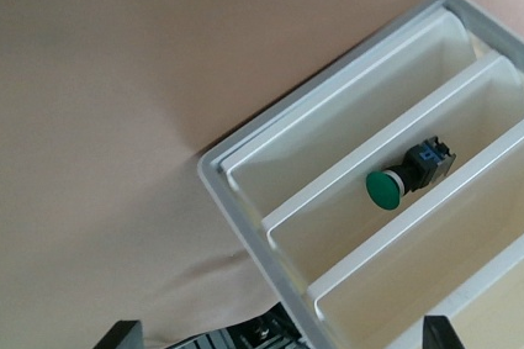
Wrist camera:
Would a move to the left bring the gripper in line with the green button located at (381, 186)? No
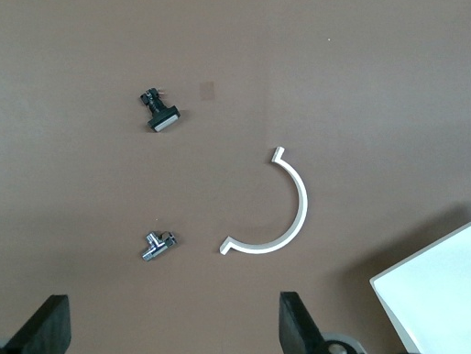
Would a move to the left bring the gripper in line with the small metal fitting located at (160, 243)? Yes
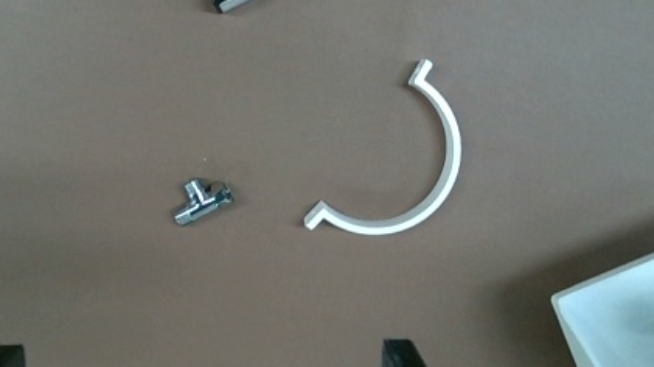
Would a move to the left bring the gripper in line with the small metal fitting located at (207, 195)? Yes
